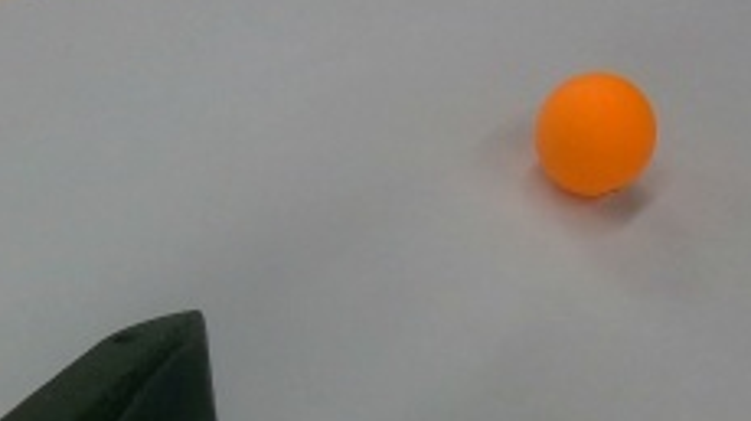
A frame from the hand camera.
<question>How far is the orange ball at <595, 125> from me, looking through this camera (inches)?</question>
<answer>8.7 inches</answer>
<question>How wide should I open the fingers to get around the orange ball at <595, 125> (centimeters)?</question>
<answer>3.8 centimeters</answer>
